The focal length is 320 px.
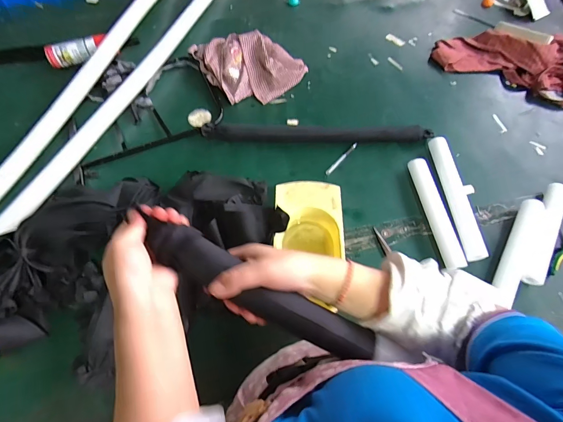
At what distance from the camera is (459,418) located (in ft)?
0.67

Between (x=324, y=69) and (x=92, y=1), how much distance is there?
101.7cm

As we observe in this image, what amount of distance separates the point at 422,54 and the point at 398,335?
1.05 meters

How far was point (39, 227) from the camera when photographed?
28.57 inches

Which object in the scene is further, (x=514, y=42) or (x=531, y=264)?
(x=514, y=42)

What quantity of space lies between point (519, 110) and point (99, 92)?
4.336 feet

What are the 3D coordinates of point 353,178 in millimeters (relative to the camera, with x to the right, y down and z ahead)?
(191, -86, 832)

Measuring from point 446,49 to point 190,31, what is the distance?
877mm

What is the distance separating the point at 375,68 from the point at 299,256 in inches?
35.93

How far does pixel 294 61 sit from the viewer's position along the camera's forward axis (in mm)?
1004

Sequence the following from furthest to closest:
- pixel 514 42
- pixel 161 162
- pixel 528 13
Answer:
pixel 528 13 → pixel 514 42 → pixel 161 162

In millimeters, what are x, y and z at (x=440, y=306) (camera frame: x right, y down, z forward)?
(167, 100, 328)

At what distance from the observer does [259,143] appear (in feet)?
2.92

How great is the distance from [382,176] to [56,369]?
0.85 m

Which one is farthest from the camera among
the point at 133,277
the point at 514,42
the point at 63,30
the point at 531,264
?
the point at 63,30

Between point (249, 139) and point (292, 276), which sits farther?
point (249, 139)

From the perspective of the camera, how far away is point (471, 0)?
1.20m

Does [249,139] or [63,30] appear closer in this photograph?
[249,139]

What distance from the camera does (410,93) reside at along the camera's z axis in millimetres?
1002

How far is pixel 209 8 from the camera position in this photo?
123.4 cm

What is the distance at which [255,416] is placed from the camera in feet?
0.95

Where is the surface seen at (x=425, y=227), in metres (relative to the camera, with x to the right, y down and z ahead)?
(0.351, 0.039, 0.762)

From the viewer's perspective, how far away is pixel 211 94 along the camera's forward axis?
3.324ft
